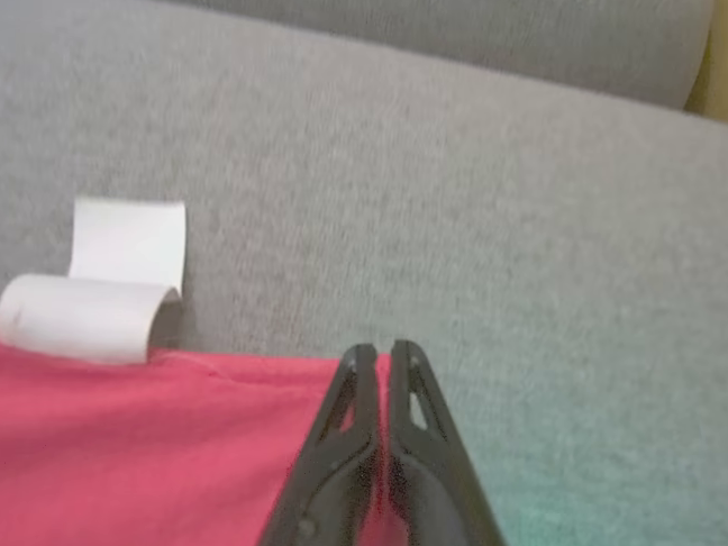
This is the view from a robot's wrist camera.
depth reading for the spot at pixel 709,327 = 14.4 cm
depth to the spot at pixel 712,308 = 14.8 cm
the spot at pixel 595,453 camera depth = 12.1 cm
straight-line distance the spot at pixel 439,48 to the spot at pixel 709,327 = 21.1 cm
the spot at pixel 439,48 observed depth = 30.0 cm
